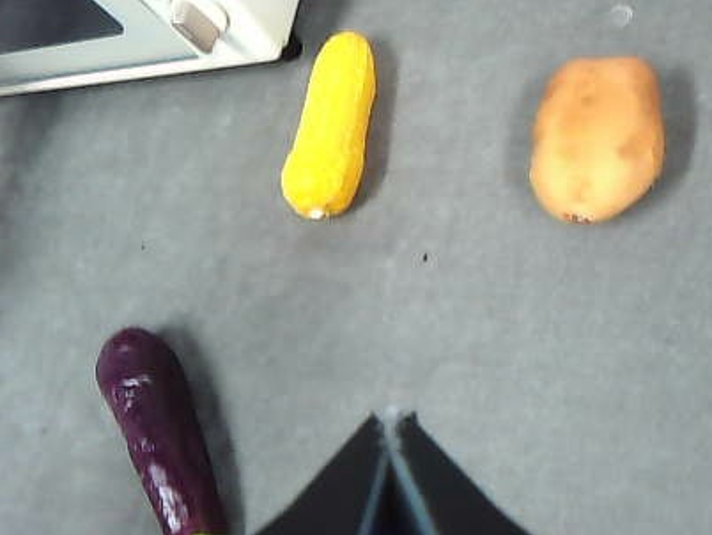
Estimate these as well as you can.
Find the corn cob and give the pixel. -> 332,123
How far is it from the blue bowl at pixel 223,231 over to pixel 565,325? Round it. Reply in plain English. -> I can't see the blue bowl here.
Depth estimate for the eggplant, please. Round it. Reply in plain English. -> The estimated depth of the eggplant from the camera is 17 in.
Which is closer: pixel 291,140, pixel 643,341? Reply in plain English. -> Looking at pixel 291,140 and pixel 643,341, what sits nearer the lens is pixel 643,341.
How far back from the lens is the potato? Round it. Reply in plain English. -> The potato appears at a camera distance of 15 in.
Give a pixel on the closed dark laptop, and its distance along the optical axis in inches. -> I don't see the closed dark laptop anywhere in the frame.
